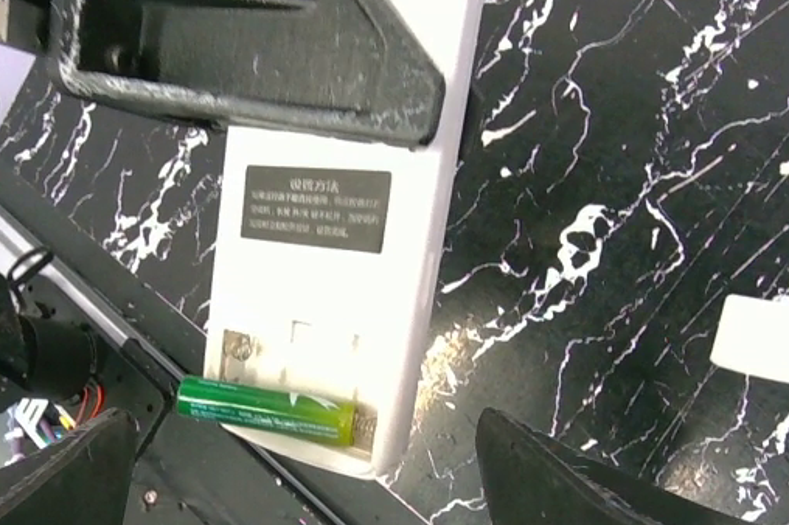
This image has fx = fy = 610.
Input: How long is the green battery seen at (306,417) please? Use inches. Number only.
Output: 2
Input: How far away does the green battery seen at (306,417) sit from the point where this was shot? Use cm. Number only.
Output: 14
